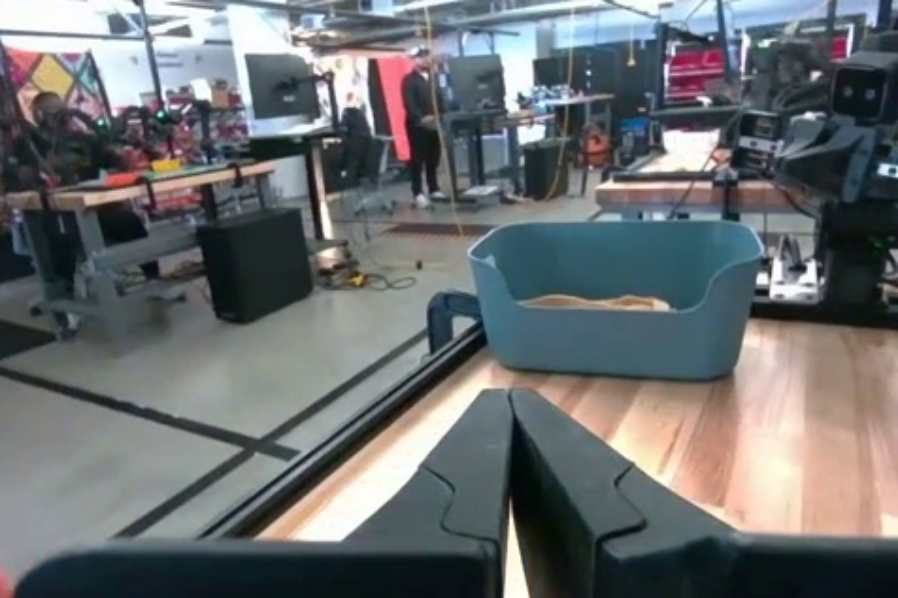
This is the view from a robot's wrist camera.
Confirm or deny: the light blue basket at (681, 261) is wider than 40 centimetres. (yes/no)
no
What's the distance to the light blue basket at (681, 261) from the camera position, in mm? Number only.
680
